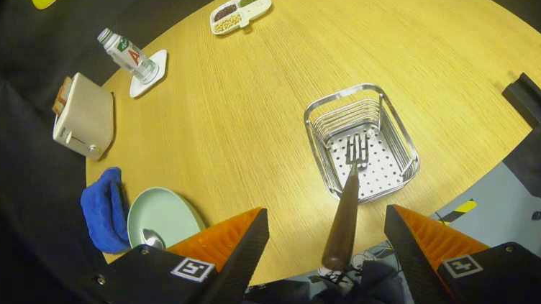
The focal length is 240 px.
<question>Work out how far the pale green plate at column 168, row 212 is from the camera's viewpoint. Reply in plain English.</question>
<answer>I'd say 35 centimetres.</answer>
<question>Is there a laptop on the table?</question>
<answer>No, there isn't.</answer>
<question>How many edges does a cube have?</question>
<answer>A cube has 12 edges.</answer>
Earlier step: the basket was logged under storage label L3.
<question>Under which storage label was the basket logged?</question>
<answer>The basket was logged under label L3.</answer>
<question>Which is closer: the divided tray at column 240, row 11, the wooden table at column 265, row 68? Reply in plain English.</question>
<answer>Looks like the wooden table.</answer>
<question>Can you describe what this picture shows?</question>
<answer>A gripper with orange and black fingers is over a wooden table that holds a wire basket with a fork in it, a plate, a blue cloth, a toaster, a bottle and a divided tray.</answer>
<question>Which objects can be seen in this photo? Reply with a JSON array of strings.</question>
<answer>["wooden table", "wire basket", "fork with a brown handle", "pale green plate", "spoon", "blue towel", "white toaster", "bottle", "divided tray", "orange and black gripper fingers"]</answer>
